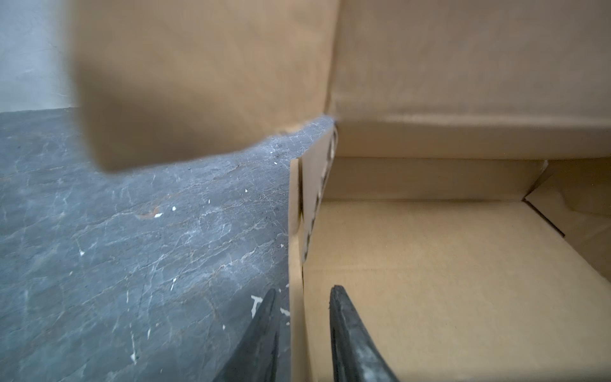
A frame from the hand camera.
Forward distance along the tool axis, fingertips to the box near (446, 248), in cm? 9.3 cm
How far must the arm move sideways so the gripper is aligned with the box near (446, 248), in cm? 13.8 cm right
